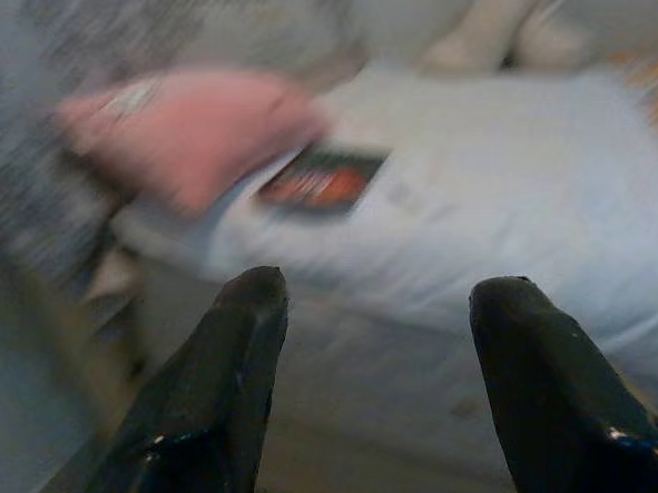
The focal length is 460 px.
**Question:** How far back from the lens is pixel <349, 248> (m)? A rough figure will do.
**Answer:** 0.53m.

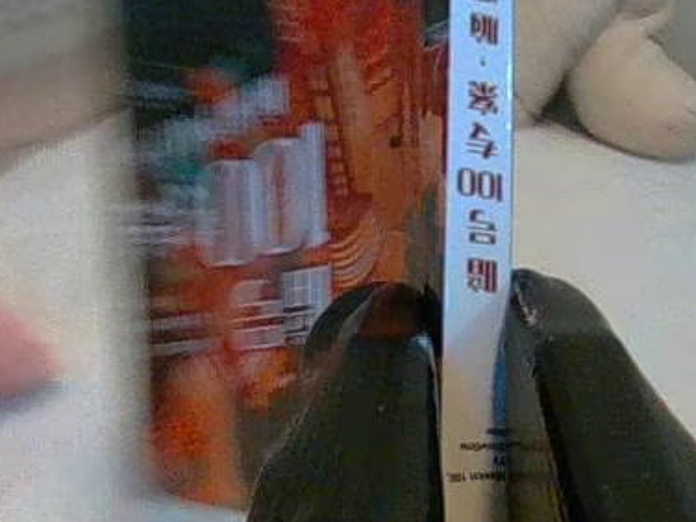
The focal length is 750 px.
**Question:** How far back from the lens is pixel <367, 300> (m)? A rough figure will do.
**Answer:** 0.09m.

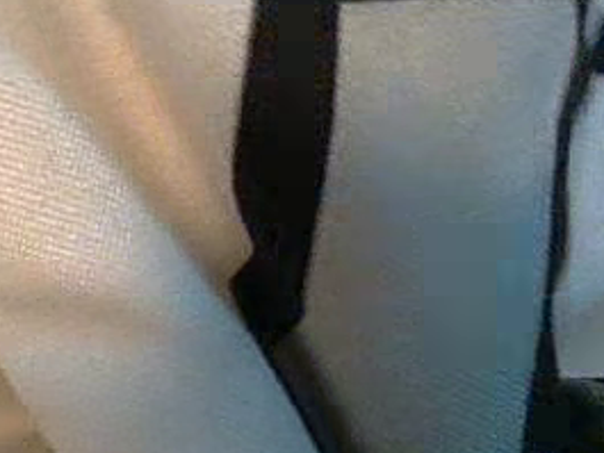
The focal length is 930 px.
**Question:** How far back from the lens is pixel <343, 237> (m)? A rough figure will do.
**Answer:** 0.06m.

